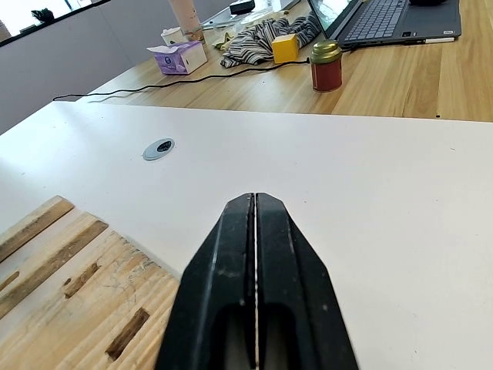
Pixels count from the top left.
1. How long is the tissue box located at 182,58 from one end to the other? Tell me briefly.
Looks like 15.1 centimetres.
